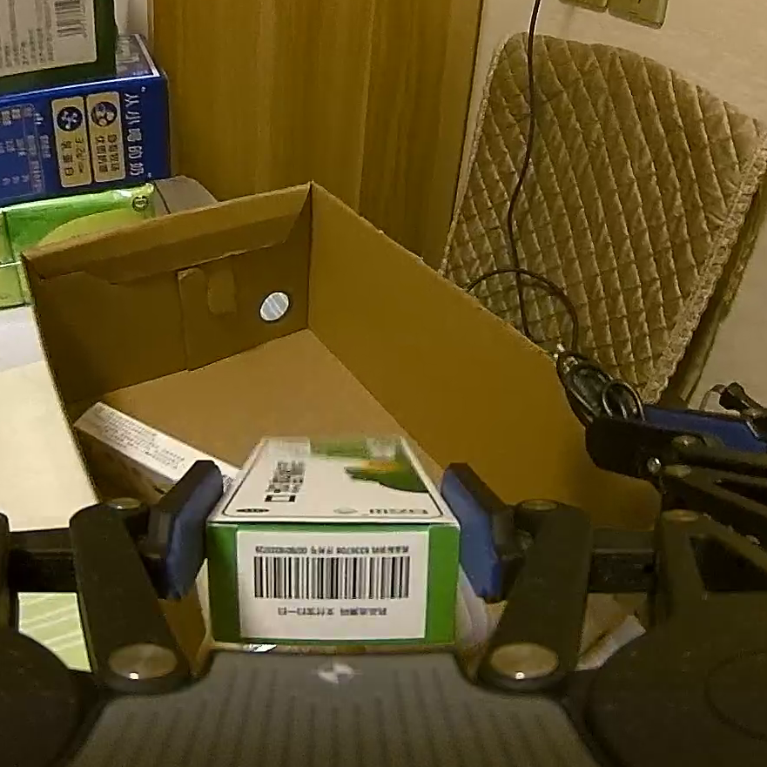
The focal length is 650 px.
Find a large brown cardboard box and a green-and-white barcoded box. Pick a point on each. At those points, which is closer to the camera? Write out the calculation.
Large brown cardboard box: at (151, 316), depth ~ 43.6 cm
Green-and-white barcoded box: at (335, 540), depth ~ 11.4 cm
Compare the depths: 11.4 < 43.6
Closer: green-and-white barcoded box
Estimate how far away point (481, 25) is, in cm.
89.5
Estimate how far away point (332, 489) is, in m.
0.135
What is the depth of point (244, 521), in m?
0.116
